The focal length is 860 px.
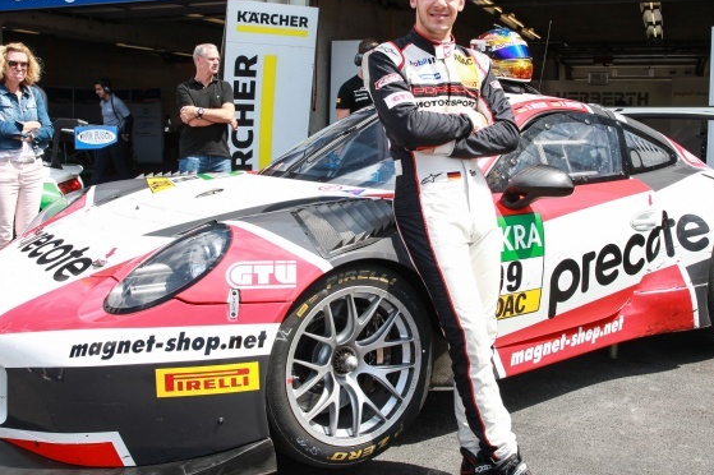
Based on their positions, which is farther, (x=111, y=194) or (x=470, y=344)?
(x=111, y=194)

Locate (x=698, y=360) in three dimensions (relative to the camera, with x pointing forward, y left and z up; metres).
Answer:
(4.54, -1.80, -0.65)

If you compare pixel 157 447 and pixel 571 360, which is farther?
pixel 571 360

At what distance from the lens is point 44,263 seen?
3095 millimetres

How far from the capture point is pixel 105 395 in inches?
101

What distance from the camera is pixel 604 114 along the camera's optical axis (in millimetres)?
4367

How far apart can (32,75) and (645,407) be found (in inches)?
170

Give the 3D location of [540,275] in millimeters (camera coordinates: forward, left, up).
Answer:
(3538, -755, -154)

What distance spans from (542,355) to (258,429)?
143 cm

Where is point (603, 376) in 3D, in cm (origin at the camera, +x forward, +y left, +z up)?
(429, -123, -69)

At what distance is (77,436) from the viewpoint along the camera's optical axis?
2559 millimetres

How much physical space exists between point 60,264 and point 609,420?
230 centimetres

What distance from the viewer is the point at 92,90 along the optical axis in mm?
23139

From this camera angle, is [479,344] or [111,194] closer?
[479,344]

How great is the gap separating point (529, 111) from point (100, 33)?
1700cm

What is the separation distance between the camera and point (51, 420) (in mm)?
2570

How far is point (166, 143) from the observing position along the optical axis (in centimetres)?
2195

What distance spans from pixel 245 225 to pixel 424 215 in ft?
2.00

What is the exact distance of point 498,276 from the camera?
3.05 metres

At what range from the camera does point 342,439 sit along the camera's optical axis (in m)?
2.94

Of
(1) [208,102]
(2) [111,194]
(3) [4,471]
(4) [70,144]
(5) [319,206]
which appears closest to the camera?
(3) [4,471]

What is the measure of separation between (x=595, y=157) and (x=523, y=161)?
579mm

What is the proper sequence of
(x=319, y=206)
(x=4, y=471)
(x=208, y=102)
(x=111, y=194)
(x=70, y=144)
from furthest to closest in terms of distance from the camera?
1. (x=70, y=144)
2. (x=208, y=102)
3. (x=111, y=194)
4. (x=319, y=206)
5. (x=4, y=471)
